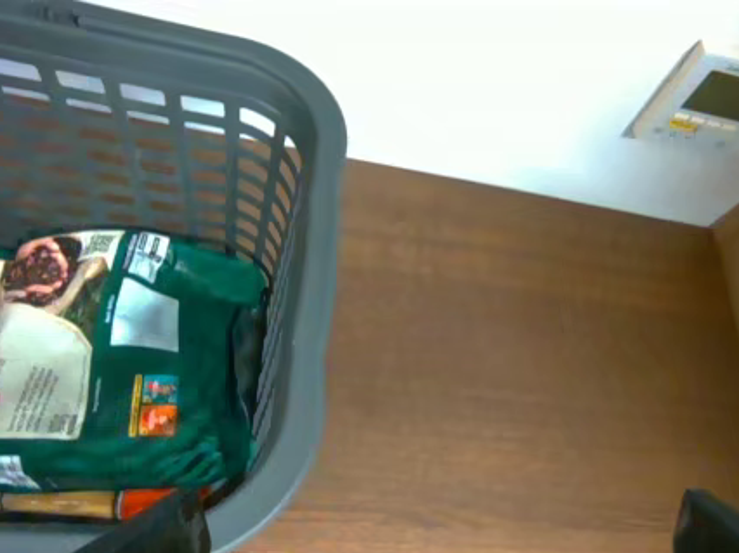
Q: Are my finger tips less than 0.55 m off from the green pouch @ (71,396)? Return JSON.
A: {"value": true}
